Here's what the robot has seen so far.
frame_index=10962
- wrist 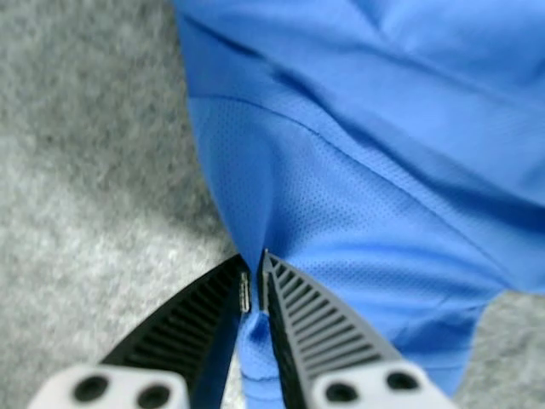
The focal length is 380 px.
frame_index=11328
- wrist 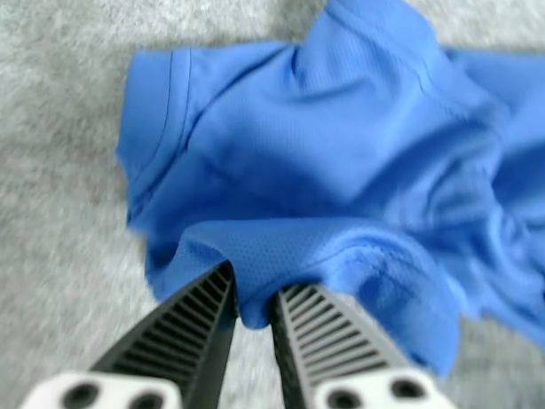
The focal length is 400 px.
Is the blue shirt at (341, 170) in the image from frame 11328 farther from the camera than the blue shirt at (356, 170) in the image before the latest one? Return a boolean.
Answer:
True
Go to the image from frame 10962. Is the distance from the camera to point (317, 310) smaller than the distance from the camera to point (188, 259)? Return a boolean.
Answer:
True
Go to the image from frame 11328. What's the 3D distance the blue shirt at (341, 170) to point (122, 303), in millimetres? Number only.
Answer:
120
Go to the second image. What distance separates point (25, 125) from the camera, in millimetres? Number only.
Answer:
196
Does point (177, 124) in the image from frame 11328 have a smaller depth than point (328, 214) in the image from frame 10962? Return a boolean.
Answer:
False
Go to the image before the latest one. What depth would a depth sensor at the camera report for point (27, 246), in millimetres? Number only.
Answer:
126
